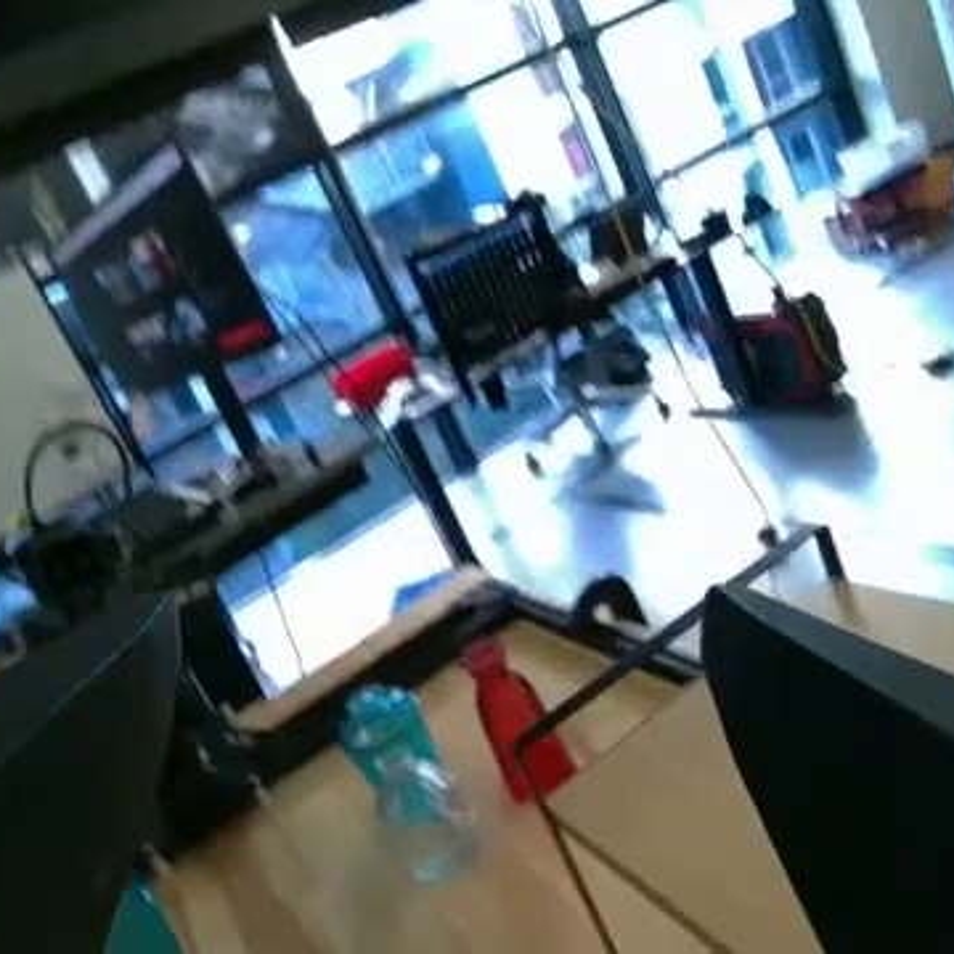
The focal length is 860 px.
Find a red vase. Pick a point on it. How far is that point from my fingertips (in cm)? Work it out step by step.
Where the fingertips would meet: pixel (445, 623), depth ≈ 10.9 cm
Red vase: pixel (507, 700), depth ≈ 62.4 cm
Forward = object depth - fingertip depth = 62.4 - 10.9 = 51.5 cm
Right of the fingertips ≈ 9.5 cm
Down from the fingertips ≈ 14.4 cm
Total distance = sqrt(forward^2 + right^2 + down^2) = sqrt(51.5^2 + 9.5^2 + 14.4^2) = 54.3 cm
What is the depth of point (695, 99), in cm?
458.9
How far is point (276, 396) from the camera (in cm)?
403.9
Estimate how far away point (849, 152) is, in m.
4.865
